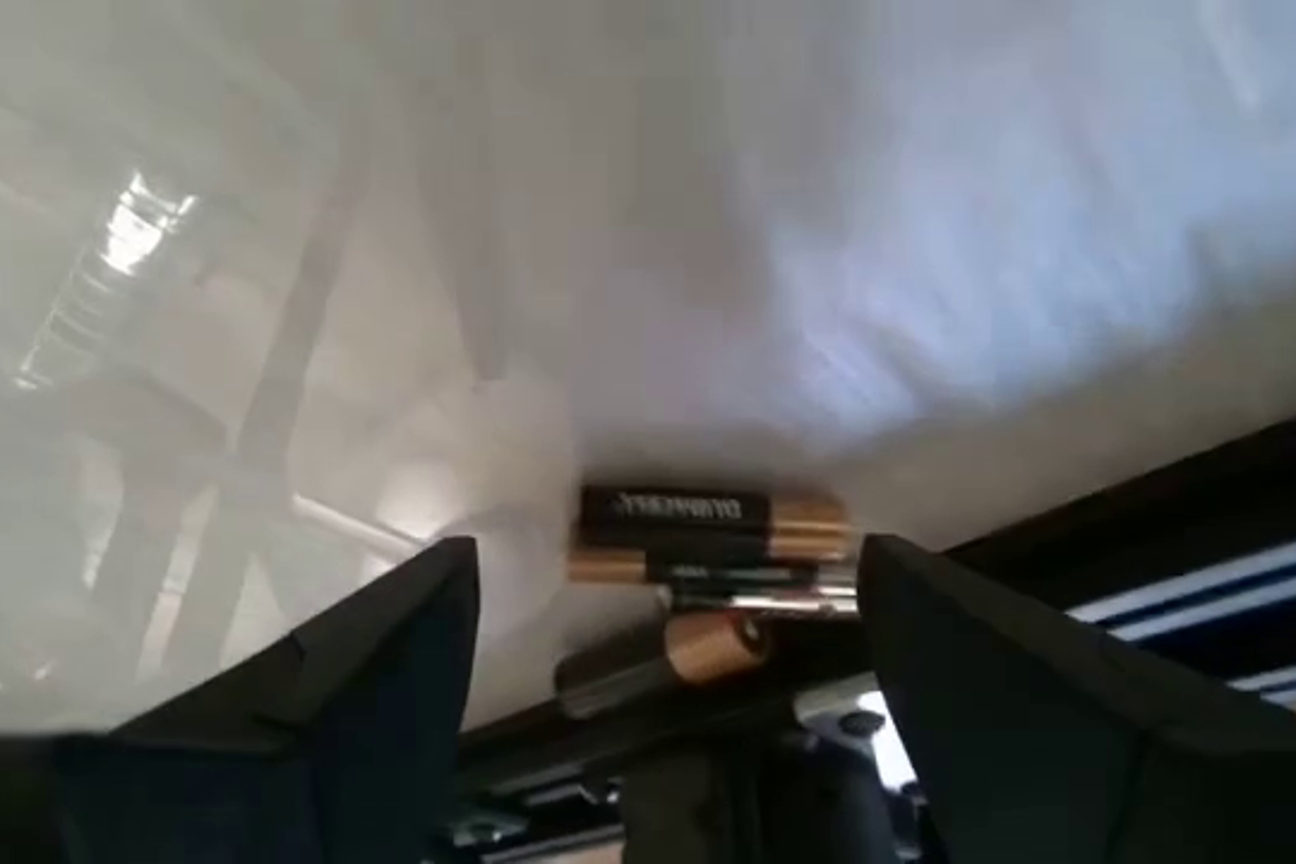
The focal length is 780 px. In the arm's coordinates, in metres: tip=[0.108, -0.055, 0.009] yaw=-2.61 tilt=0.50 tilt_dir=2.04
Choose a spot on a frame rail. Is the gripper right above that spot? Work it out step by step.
Frame rail: pixel (1184, 519)
Where the gripper would land: (672, 428)
Error right in the picture ≈ 0.083 m
Error up in the picture ≈ -0.008 m
Picture right, in the arm's axes = (cos(yaw), sin(yaw)) = (cos(-2.61), sin(-2.61)) = (-0.862, -0.507)
Picture up, in the arm's axes = (-sin(yaw), cos(yaw)) = (0.507, -0.862)
Move = error right × picture right + error up × picture up = 0.083 × (-0.862, -0.507) + (-0.008) × (0.507, -0.862) = (-0.076, -0.035) m
New position = tip + move = (0.108, -0.055) + (-0.076, -0.035) = (0.032, -0.090) m
Length of the move = √((-0.076)² + (-0.035)²) = 0.084 m
Lined up (within 0.02 m)? 0.084 ≥ 0.02, so no
